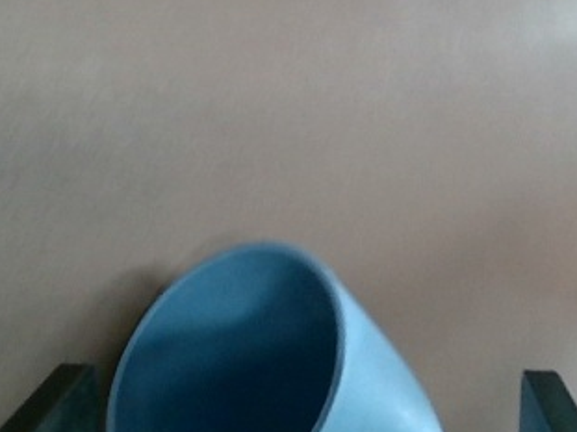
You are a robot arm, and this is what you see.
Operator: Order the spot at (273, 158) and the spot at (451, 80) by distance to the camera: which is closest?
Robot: the spot at (273, 158)
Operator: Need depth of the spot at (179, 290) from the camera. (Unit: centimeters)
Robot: 21.5 centimetres
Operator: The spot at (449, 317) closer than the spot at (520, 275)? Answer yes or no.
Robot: yes
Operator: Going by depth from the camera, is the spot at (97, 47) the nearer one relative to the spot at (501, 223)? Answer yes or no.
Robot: yes
